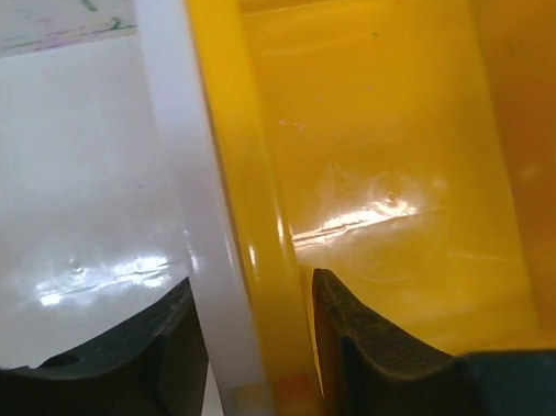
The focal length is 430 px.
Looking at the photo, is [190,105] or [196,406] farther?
[196,406]

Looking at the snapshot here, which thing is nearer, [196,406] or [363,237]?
[196,406]

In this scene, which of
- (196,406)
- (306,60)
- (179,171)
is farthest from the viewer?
(306,60)

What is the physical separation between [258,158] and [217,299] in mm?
31

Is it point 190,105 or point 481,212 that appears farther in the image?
point 481,212

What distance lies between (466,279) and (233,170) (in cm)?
12.8

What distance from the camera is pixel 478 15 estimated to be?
0.176 metres

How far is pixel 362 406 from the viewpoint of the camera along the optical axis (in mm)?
62

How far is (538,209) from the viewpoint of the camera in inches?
6.81

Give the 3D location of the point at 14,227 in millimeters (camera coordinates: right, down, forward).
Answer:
(-108, 8, 176)

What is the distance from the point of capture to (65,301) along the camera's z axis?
0.577 ft

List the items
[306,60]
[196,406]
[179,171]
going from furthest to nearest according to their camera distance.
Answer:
[306,60] → [196,406] → [179,171]

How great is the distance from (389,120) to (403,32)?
35mm

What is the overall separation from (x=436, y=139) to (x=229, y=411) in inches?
5.40

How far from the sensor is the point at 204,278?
0.277ft

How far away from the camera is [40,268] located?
17.6 cm

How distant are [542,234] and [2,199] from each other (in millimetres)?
221

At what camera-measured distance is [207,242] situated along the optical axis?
8.5 centimetres

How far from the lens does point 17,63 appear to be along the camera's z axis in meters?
0.175

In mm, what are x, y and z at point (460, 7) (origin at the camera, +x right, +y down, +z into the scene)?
(74, -82, 177)

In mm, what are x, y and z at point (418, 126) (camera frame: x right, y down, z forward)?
(57, -33, 175)

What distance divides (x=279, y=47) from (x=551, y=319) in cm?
15.8

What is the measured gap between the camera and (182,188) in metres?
0.085
